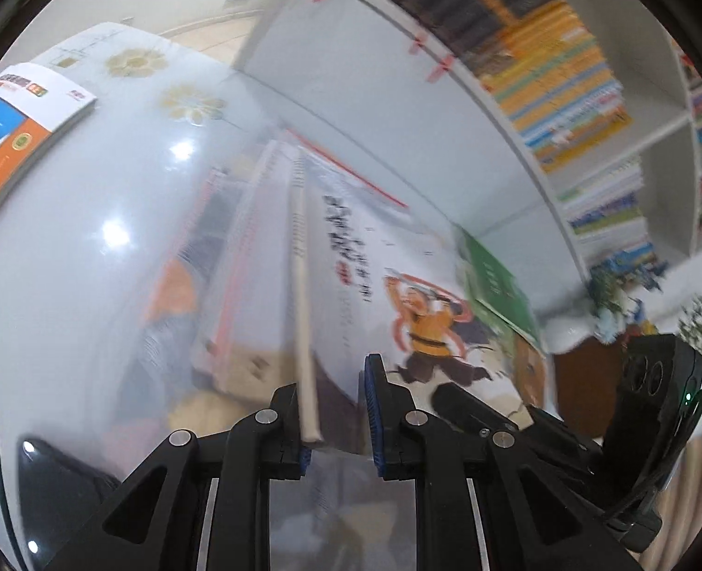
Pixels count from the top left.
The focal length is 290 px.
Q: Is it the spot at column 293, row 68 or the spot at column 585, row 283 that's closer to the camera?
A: the spot at column 293, row 68
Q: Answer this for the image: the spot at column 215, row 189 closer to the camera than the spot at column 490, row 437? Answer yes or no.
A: no
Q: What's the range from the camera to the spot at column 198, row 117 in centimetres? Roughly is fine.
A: about 21 cm
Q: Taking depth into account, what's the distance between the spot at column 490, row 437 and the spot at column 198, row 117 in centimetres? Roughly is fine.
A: about 31 cm
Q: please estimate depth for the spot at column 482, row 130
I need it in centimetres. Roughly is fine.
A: about 32 cm
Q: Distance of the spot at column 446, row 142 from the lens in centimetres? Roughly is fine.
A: about 34 cm
